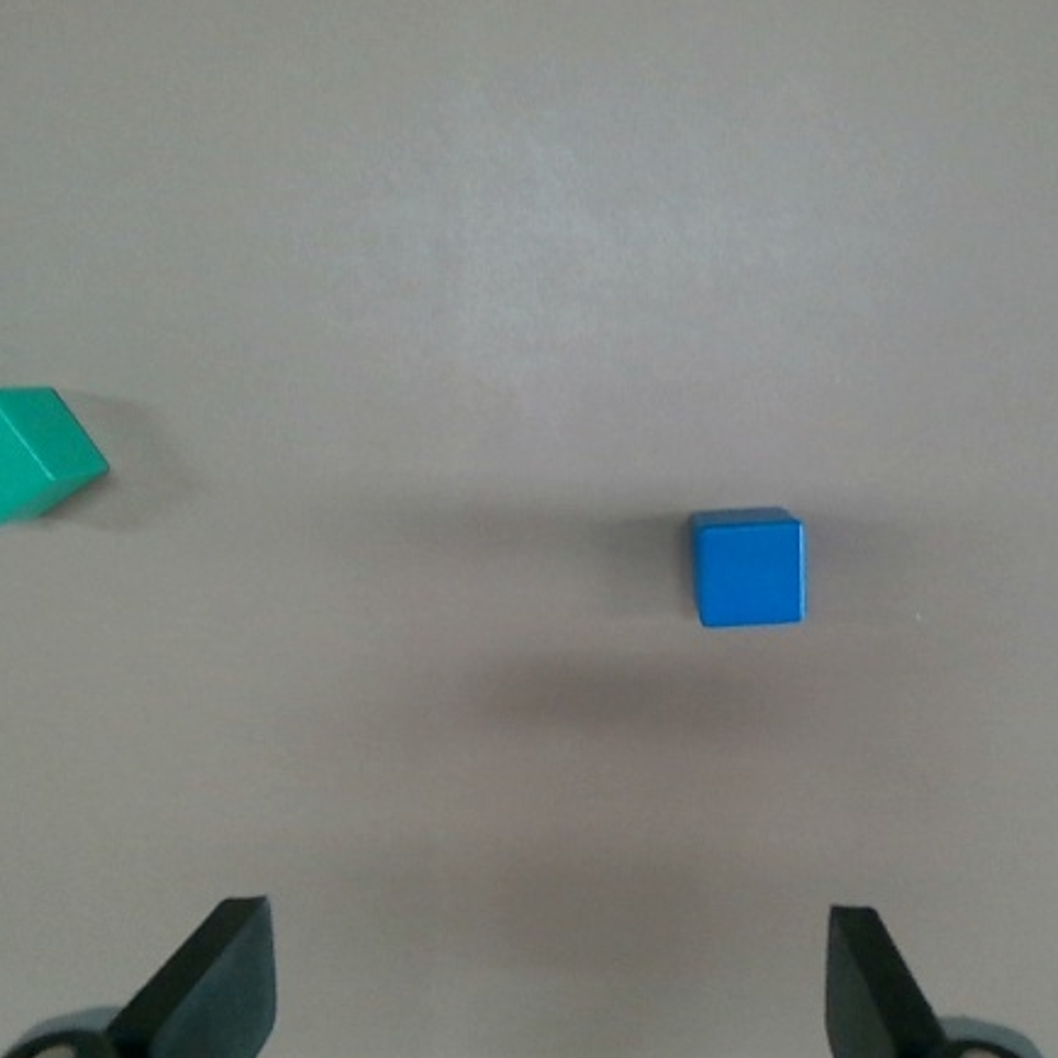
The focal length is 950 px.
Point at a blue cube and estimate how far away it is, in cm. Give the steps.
Position in the image: (749, 569)
Edges: (746, 511), (752, 626)
Apparent size = √((752 − 746)² + (626 − 511)²) = 115 px
Actual size ≈ 5.5 cm
Depth = focal length × actual size ÷ apparent size = 950 × 5.5 ÷ 115 = 45.4 cm
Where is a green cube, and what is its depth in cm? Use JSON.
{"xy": [8, 454], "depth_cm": 42.9}
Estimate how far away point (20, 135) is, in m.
0.444
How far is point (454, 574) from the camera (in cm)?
49.4
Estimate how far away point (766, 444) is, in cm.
47.9
